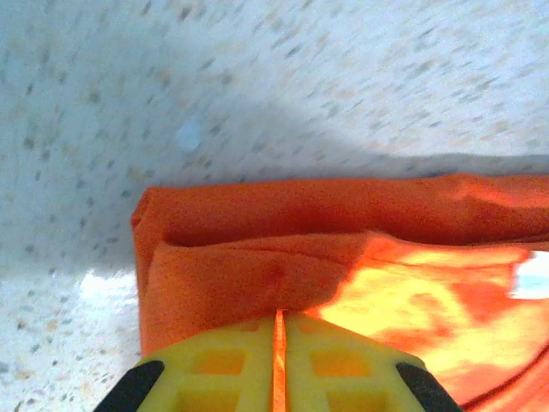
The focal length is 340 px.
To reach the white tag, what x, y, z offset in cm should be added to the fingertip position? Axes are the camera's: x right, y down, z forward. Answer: (8.7, -1.1, 2.0)
